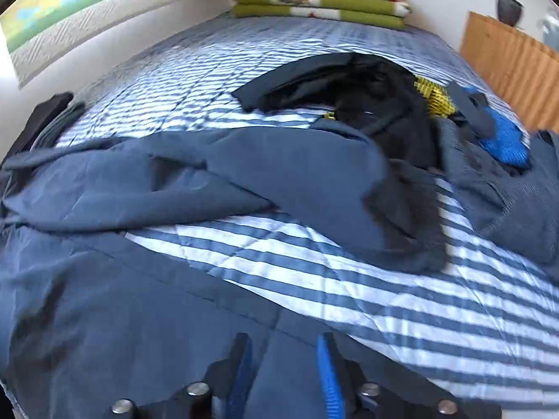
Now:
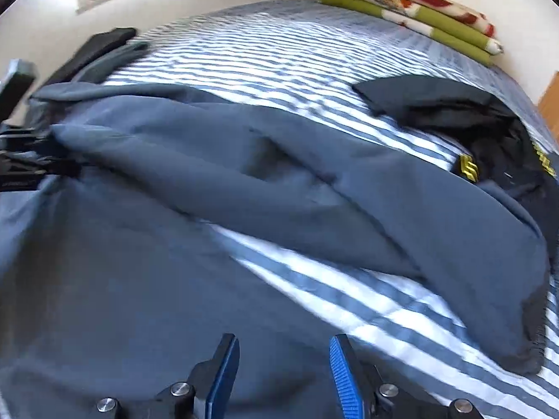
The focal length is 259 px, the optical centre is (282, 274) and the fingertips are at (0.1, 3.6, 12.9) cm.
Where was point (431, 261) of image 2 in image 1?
[281, 196]
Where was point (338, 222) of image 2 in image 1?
[210, 194]
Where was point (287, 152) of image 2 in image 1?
[173, 160]
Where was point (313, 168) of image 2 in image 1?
[191, 163]
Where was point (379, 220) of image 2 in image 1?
[231, 182]
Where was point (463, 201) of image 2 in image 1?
[295, 142]
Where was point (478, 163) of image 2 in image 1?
[337, 114]
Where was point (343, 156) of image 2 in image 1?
[203, 146]
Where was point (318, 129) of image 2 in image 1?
[187, 135]
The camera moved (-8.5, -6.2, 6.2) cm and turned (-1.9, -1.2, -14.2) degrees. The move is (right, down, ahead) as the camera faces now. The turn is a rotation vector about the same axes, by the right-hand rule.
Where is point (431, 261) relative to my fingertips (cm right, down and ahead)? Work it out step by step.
Same point in image 1: (281, 196)
Lens distortion: too large to triangulate
Depth ≈ 14.7 cm
Right of the camera ≈ 9.6 cm
Down from the camera ≈ -0.8 cm
From the fingertips = (right, down, depth) - fingertips = (9.6, -0.8, 14.7) - (0.1, 3.6, 12.9) = (9.5, -4.4, 1.8) cm
Would closing now pinch that exact spot? no
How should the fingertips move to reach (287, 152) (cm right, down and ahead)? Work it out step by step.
Same point in image 1: (173, 160)
Lens distortion: too large to triangulate
Depth ≈ 18.1 cm
Right of the camera ≈ 0.4 cm
Down from the camera ≈ -9.2 cm
From the fingertips = (right, down, depth) - fingertips = (0.4, -9.2, 18.1) - (0.1, 3.6, 12.9) = (0.3, -12.8, 5.2) cm
Would closing now pinch that exact spot? no
